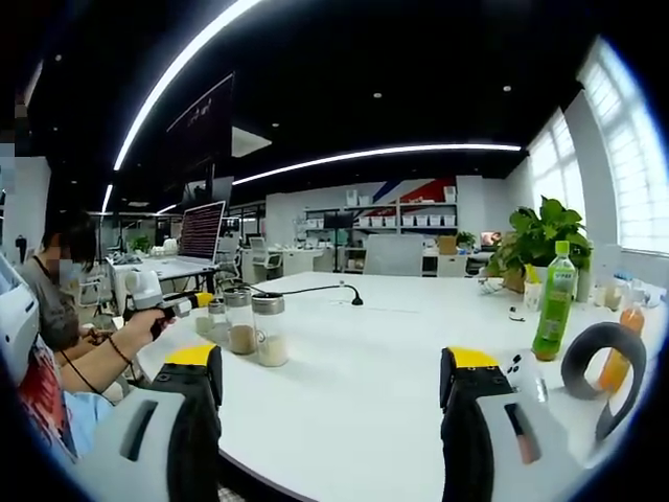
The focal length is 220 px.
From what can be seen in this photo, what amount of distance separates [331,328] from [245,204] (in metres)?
6.33

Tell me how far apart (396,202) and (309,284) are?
4.72 metres

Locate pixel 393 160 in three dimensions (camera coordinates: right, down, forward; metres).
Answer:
(1.427, -2.120, 4.764)

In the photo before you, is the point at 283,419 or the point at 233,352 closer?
the point at 283,419

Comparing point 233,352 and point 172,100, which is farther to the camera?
point 172,100

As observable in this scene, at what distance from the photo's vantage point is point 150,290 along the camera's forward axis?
1.012ft

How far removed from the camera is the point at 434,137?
3228 millimetres

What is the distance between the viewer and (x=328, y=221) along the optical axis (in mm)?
4390

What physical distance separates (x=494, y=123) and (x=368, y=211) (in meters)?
3.75

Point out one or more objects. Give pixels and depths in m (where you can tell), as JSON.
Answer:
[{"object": "green bottle", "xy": [552, 301]}, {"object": "white table", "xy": [376, 366], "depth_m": 0.334}]

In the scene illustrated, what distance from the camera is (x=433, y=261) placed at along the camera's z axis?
3.24 metres

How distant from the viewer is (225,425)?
176 millimetres

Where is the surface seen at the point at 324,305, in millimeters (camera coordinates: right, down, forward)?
(-27, 180, 700)

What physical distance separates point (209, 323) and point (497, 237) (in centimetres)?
363.1

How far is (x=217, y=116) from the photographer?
0.60m

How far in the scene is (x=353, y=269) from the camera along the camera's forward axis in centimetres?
537.3

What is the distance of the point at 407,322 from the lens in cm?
52.9

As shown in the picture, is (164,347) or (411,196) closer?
(164,347)
